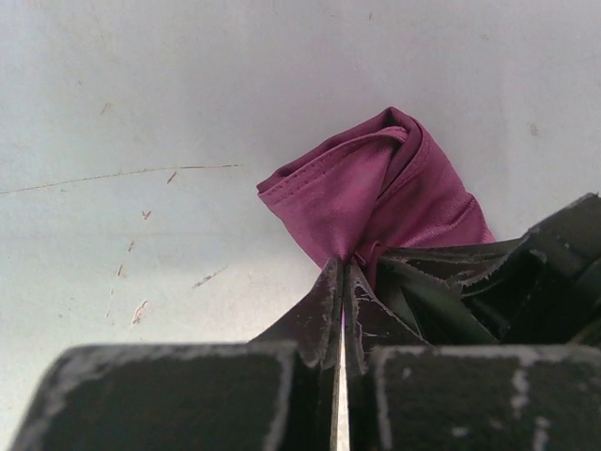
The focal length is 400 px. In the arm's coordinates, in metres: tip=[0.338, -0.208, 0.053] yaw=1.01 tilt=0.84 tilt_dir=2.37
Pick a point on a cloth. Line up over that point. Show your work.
Cloth: at (371, 194)
Where the gripper would land: (325, 258)
Gap right in the image ≈ 0.011 m
Gap up in the image ≈ 0.030 m
Image right, in the arm's axes = (cos(yaw), sin(yaw)) = (cos(1.01), sin(1.01)) = (0.532, 0.847)
Image up, in the arm's axes = (-sin(yaw), cos(yaw)) = (-0.847, 0.532)
Move = gap right × image right + gap up × image up = 0.011 × (0.532, 0.847) + 0.030 × (-0.847, 0.532) = (-0.020, 0.025) m
Goal = tip + move = (0.338, -0.208) + (-0.020, 0.025) = (0.318, -0.183) m
Length of the move = √((-0.020)² + 0.025²) = 0.032 m
Lined up before the move (within 0.02 m)? 0.032 ≥ 0.02, so no
